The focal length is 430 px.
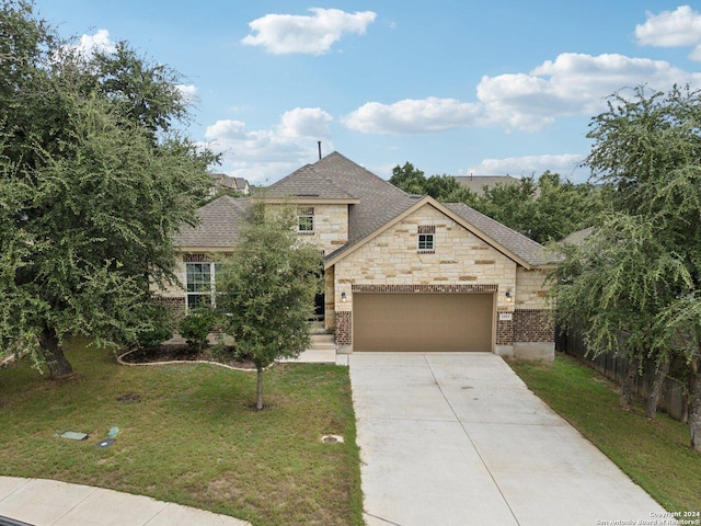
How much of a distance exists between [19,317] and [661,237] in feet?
41.7

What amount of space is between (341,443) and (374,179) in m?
15.1

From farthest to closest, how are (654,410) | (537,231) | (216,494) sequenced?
1. (537,231)
2. (654,410)
3. (216,494)

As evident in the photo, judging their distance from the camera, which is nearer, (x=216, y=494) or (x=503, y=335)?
(x=216, y=494)

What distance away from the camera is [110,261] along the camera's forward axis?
30.3 ft

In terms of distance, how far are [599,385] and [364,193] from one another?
1188 cm

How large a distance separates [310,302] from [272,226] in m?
1.92

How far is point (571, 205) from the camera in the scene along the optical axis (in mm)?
25844

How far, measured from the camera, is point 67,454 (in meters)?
7.73

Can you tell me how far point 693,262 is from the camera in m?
8.11

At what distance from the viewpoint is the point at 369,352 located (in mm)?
15156

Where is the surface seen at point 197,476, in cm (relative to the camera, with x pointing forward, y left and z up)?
(707, 249, -348)

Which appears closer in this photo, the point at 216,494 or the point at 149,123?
the point at 216,494

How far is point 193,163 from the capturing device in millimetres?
11586

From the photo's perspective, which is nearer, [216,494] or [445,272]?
[216,494]

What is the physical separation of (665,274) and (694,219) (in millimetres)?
1308

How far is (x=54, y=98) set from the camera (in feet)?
31.0

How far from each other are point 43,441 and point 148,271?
4.57 meters

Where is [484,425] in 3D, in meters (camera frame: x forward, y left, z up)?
(9.63, -2.98, -3.61)

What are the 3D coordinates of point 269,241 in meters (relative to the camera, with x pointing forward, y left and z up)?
(9.01, 1.67, 0.44)

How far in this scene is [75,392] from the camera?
34.9 ft

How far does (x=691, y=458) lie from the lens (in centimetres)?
846

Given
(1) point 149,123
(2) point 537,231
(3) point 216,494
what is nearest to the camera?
(3) point 216,494
